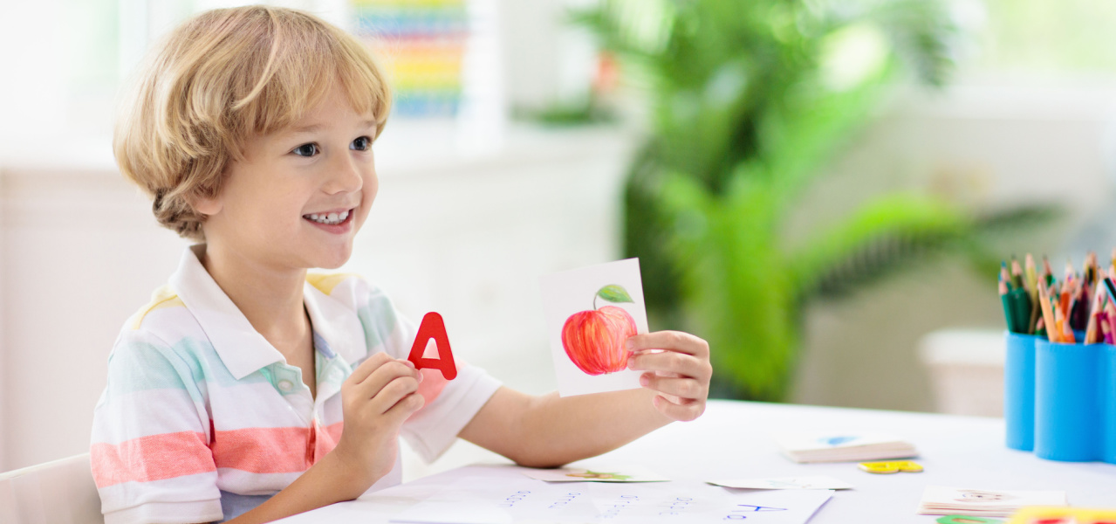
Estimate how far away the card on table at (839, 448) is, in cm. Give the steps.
Edge pixels: (780, 449), (913, 445)
Physical size across the line of sight ≈ 11.1 cm
Apparent size = √((913 − 780)² + (449 − 445)²) = 133 px
Focal length ≈ 2280 px
Distance from the camera = focal length × physical size ÷ apparent size = 2280 × 11.1 ÷ 133 = 190.3 cm
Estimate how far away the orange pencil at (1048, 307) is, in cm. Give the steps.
Edge pixels: (1040, 278), (1054, 342)
Physical size across the line of sight ≈ 5.5 cm
Apparent size = √((1054 − 1040)² + (342 − 278)²) = 66 px
Distance from the camera = focal length × physical size ÷ apparent size = 2280 × 5.5 ÷ 66 = 190.0 cm
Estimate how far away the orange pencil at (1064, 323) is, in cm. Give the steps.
Edge pixels: (1061, 307), (1065, 343)
Physical size across the line of sight ≈ 3.0 cm
Apparent size = √((1065 − 1061)² + (343 − 307)²) = 36 px
Distance from the camera = focal length × physical size ÷ apparent size = 2280 × 3.0 ÷ 36 = 190.0 cm
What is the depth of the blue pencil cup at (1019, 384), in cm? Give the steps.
Edge pixels: (1023, 333), (1018, 450)
Physical size across the line of sight ≈ 10.0 cm
Apparent size = √((1023 − 1018)² + (450 − 333)²) = 117 px
Distance from the camera = focal length × physical size ÷ apparent size = 2280 × 10.0 ÷ 117 = 194.9 cm
